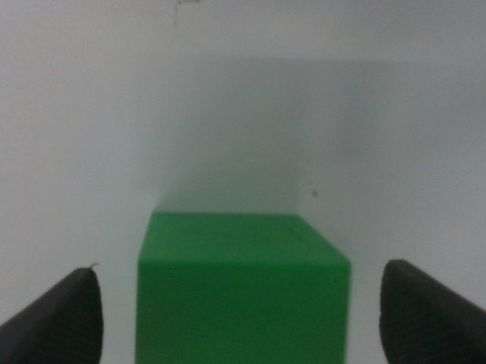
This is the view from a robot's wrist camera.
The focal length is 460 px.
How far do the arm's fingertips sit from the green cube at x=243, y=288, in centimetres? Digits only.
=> 0.8
